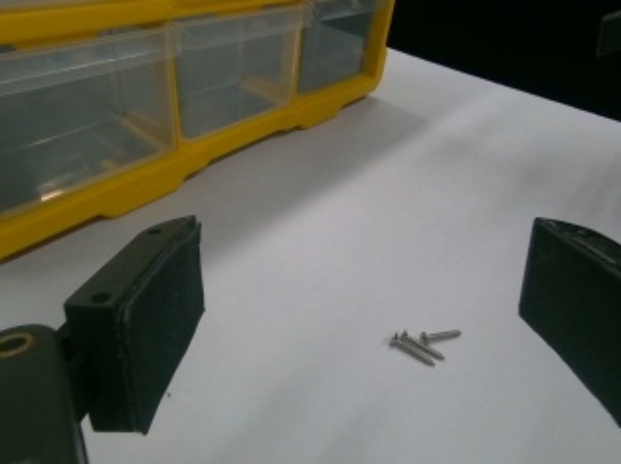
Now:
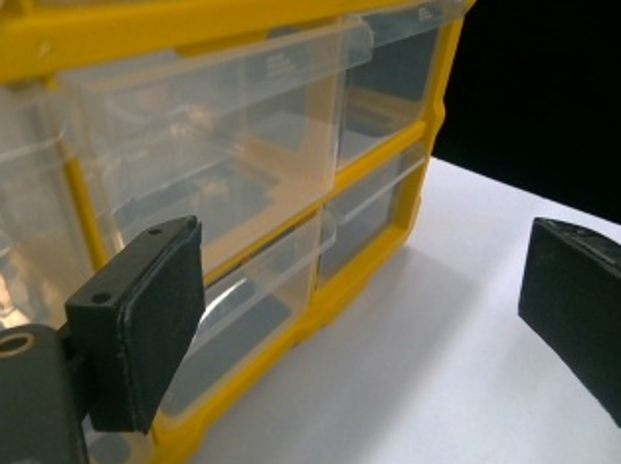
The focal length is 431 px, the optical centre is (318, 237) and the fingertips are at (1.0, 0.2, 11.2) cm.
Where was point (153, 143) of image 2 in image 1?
out of view
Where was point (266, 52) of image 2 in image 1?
out of view
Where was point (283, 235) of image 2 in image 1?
[270, 7]
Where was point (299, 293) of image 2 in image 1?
[282, 95]
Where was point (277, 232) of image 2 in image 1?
[265, 2]
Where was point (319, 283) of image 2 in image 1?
[298, 95]
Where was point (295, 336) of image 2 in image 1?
[281, 120]
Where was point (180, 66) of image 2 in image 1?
out of view
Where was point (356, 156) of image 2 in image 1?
out of view
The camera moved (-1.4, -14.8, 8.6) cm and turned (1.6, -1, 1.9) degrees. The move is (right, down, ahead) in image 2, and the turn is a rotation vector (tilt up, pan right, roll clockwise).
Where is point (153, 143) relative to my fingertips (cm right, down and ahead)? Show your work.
Match in image 1: out of view, so can't triangulate
Depth by eye ≈ 13.5 cm
Right of the camera = (x - centre x) * depth / focal length = (153 - 318) * 13.5 / 431 = -5.2 cm
Down from the camera = (y - centre y) * depth / focal length = (143 - 237) * 13.5 / 431 = -2.9 cm
Offset = (right, down, depth) - fingertips = (-5.2, -2.9, 13.5) - (1.0, 0.2, 11.2) = (-6.2, -3.1, 2.3) cm
Is that point where the fingertips would close? no
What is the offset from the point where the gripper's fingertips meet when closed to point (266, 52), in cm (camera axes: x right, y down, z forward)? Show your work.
Match in image 1: out of view, so can't triangulate
Depth by eye ≈ 15.2 cm
Right of the camera = (x - centre x) * depth / focal length = (266 - 318) * 15.2 / 431 = -1.8 cm
Down from the camera = (y - centre y) * depth / focal length = (52 - 237) * 15.2 / 431 = -6.5 cm
Offset = (right, down, depth) - fingertips = (-1.8, -6.5, 15.2) - (1.0, 0.2, 11.2) = (-2.8, -6.7, 4.0) cm
Is that point where the fingertips would close? no
